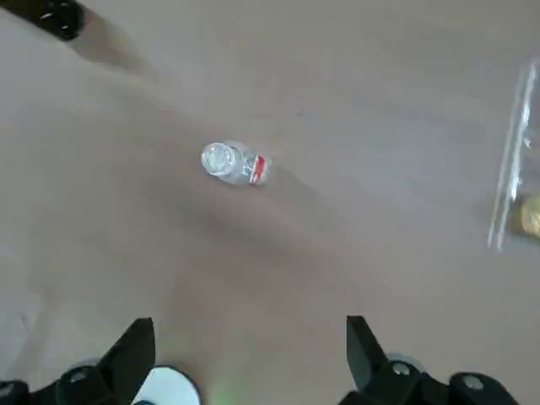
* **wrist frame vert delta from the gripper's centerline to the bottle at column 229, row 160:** up 7.9 centimetres
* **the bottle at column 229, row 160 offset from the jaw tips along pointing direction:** 27.6 centimetres
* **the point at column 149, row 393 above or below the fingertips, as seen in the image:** below
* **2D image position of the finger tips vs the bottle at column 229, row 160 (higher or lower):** lower
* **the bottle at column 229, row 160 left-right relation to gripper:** left
